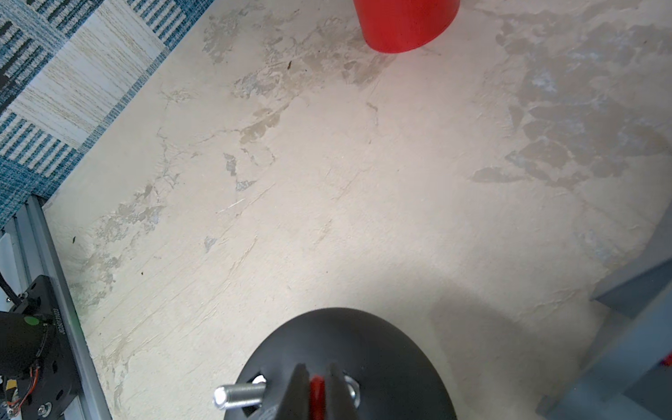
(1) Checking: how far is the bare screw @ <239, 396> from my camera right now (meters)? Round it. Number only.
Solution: 0.12
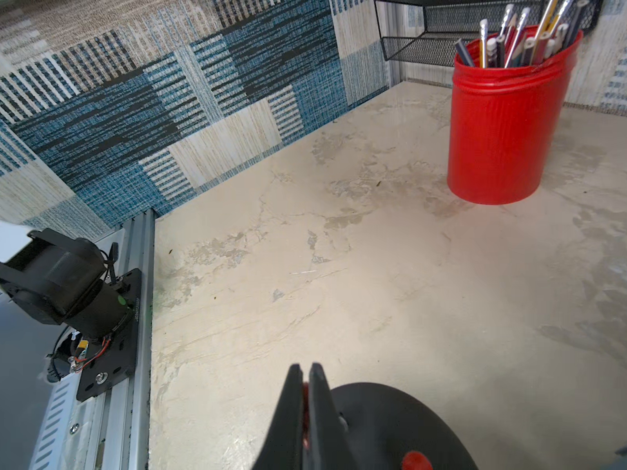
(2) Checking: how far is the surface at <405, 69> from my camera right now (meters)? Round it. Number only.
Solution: 0.71
